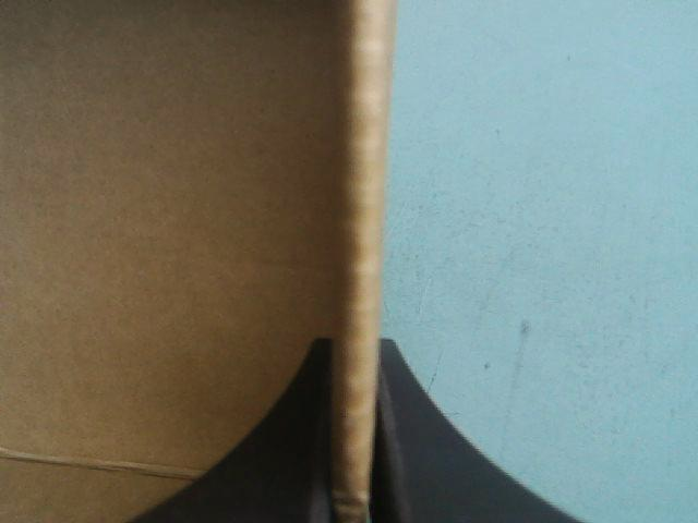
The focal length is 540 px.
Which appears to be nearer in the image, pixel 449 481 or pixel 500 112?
pixel 449 481

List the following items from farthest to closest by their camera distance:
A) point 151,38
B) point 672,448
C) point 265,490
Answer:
1. point 672,448
2. point 151,38
3. point 265,490

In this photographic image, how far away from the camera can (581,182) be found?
39.9cm

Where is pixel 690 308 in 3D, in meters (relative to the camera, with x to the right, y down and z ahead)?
(0.241, 0.051, 0.382)

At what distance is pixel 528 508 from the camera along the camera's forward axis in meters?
0.06

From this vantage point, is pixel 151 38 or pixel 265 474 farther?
pixel 151 38

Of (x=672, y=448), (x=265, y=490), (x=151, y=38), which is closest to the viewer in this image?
(x=265, y=490)

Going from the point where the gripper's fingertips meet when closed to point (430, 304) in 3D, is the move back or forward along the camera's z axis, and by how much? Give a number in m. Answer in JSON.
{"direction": "forward", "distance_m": 0.248}

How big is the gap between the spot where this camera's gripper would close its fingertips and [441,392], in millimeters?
253

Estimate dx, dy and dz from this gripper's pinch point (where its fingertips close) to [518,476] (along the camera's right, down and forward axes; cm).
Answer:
(10.8, 12.2, 22.6)

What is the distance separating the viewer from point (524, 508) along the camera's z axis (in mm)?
62

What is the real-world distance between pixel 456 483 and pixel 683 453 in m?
0.37

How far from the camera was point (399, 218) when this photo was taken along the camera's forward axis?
0.38 metres

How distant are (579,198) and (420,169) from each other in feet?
0.39

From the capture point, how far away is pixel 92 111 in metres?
0.17

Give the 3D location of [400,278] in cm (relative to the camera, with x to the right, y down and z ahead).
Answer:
(3.7, 2.9, 37.3)

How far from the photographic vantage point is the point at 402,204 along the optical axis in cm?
38.6

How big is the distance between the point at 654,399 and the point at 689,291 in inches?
3.21

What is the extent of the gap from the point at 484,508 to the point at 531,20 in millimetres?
437

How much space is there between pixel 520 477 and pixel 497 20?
334 mm

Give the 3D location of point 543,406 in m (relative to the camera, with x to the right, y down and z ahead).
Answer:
(0.130, 0.113, 0.360)

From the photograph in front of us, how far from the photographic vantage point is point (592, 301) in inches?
14.91

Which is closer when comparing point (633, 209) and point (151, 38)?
point (151, 38)

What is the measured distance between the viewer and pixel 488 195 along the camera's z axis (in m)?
0.39

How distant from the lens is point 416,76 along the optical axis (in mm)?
410

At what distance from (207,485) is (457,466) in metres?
0.03

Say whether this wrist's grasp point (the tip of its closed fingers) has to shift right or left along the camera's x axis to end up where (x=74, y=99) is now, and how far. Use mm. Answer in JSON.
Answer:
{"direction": "left", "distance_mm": 89}
